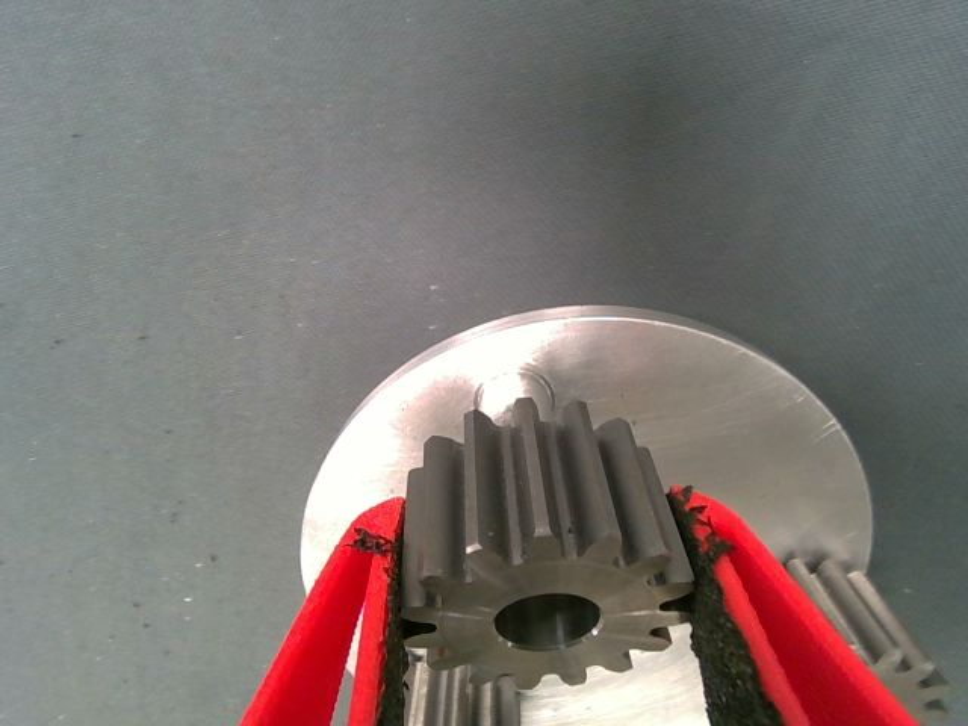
Operator: If the camera's near clipping plane were pushed steadily outward, which of the metal disc at (731, 427) or the gear at (546, 566) would get clipped first?
Robot: The gear.
Operator: With the camera turned upside down around its lens axis, which side of the metal disc at (731, 427) would the gear at (546, 566) be on, left or right?
Robot: Right.
Operator: Suppose the frame gets spun around a half turn. Would the metal disc at (731, 427) then be to the right or left of the gear at (546, 566)?
Robot: Left.
